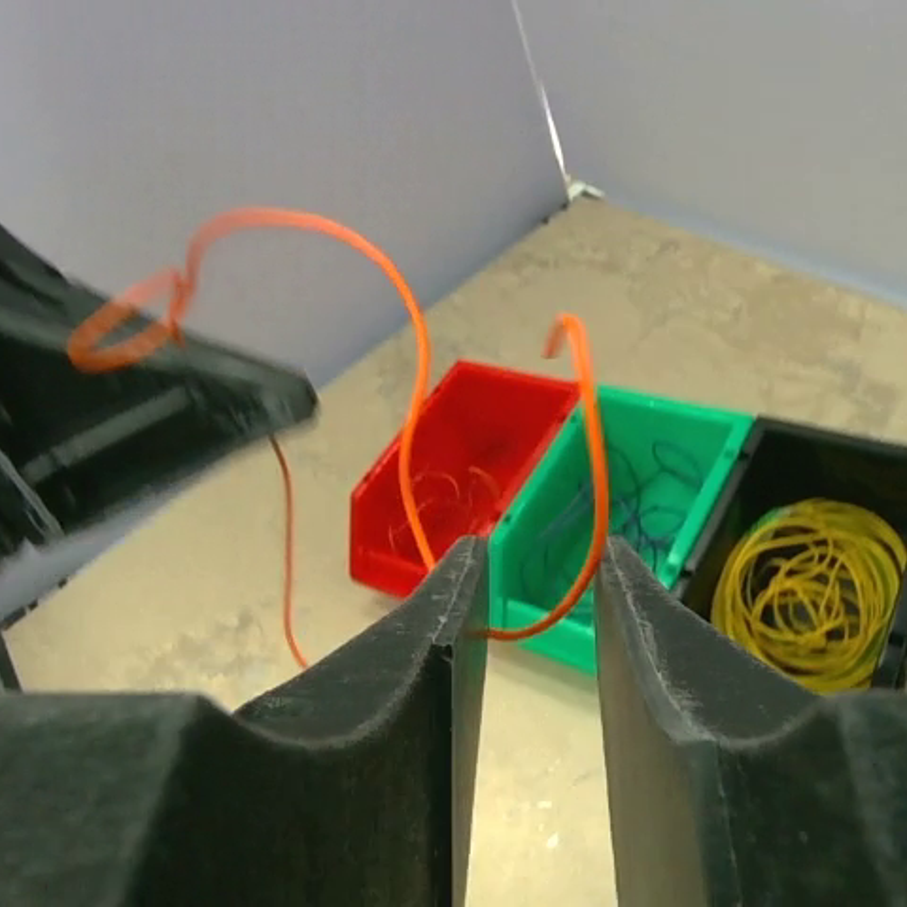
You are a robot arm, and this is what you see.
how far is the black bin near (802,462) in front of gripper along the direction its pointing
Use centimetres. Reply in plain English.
In the gripper's forward direction, the gap from the tips to the black bin measures 23.9 centimeters.
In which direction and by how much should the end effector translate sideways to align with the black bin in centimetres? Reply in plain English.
For the fingers to line up with the black bin, the hand should shift 15.9 centimeters right.
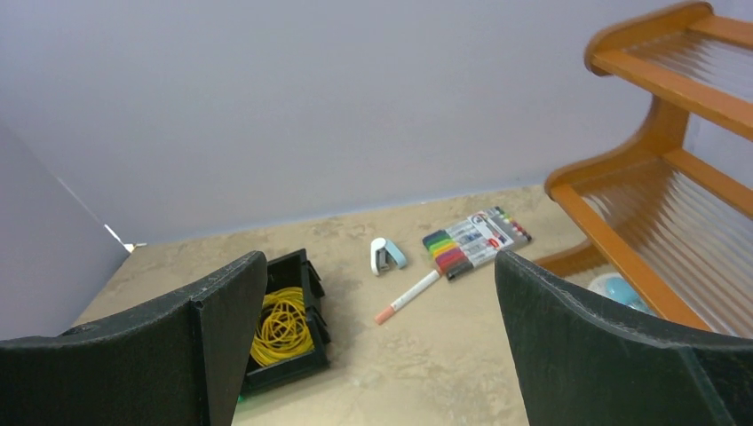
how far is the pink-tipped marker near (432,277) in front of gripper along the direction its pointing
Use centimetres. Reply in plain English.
In the gripper's forward direction, the gap from the tips to the pink-tipped marker measures 20.9 centimeters.
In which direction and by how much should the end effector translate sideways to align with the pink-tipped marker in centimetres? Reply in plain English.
For the fingers to line up with the pink-tipped marker, the hand should shift 7.5 centimeters right.
